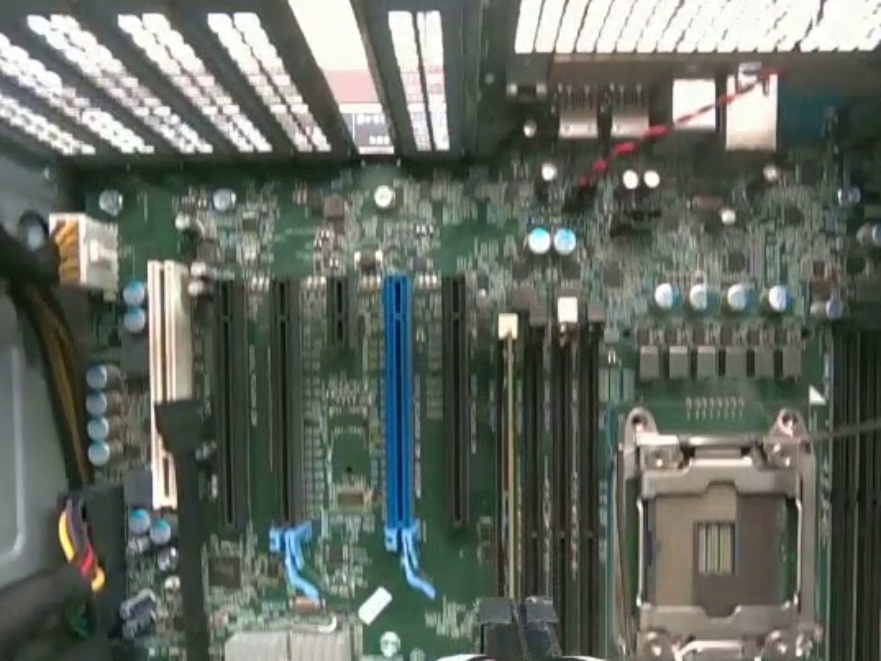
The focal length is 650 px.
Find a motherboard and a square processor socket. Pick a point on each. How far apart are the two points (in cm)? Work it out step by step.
Motherboard: pixel (535, 373), depth ≈ 23.5 cm
Square processor socket: pixel (719, 507), depth ≈ 23.6 cm
Offset in the image plane ≈ 8.4 cm
Depth offset = 23.6 - 23.5 = 0.1 cm
Straight-line distance = sqrt(offset in the image plane^2 + depth offset^2) = sqrt(8.4^2 + 0.1^2) = 8.4 cm
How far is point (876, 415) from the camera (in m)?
0.237
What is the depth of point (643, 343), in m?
0.237
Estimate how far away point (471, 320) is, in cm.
23.6
